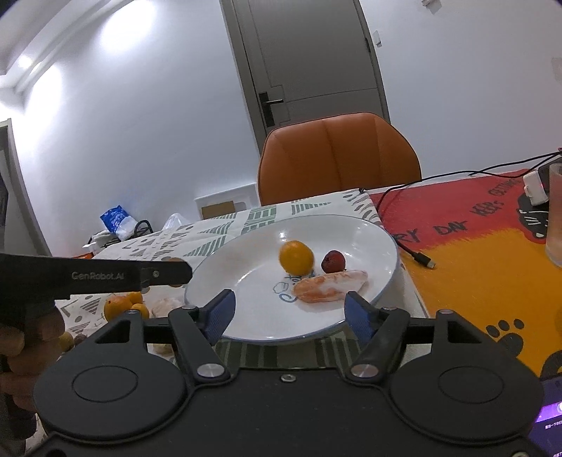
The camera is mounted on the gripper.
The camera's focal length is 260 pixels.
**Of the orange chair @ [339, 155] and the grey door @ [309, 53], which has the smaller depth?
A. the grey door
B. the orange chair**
B. the orange chair

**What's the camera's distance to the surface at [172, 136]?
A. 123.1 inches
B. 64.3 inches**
B. 64.3 inches

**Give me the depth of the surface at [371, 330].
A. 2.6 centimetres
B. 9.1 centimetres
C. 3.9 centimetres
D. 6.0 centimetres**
B. 9.1 centimetres

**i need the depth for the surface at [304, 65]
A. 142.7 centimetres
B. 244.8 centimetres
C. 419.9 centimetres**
A. 142.7 centimetres

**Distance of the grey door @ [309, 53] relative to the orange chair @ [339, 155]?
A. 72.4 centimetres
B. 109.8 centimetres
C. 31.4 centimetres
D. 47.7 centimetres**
B. 109.8 centimetres

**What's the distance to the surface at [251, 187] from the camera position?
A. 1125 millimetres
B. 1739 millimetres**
B. 1739 millimetres

